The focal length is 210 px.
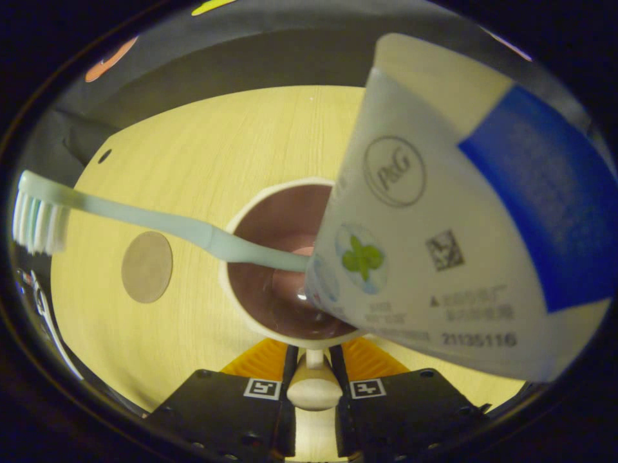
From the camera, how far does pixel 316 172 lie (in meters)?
0.223

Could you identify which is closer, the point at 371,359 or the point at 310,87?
the point at 371,359

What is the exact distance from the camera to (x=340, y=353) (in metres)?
0.089

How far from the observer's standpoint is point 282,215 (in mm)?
110

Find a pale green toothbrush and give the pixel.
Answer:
(119, 210)

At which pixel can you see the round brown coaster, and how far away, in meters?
(146,267), 0.185 meters

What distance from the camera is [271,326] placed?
7.8cm

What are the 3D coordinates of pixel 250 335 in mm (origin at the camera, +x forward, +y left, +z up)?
(158, 53, -104)

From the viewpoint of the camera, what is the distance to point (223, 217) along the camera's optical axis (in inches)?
8.05

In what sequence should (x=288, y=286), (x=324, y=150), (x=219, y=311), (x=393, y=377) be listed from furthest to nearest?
(x=324, y=150) → (x=219, y=311) → (x=288, y=286) → (x=393, y=377)

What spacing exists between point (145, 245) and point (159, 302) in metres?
0.082

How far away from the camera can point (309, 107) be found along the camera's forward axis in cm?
28.0

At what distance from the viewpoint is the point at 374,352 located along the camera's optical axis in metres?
0.086

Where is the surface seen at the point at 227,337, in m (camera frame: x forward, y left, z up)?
(0.157, 0.077, -0.110)

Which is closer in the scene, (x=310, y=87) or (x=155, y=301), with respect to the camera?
(x=155, y=301)

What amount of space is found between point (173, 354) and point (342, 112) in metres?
0.429

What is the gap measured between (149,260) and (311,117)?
31.0 centimetres

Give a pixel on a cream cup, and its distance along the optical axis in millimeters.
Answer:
(241, 305), 76 millimeters

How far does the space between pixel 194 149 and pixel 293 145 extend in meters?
0.154

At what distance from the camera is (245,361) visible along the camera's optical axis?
8.1 cm
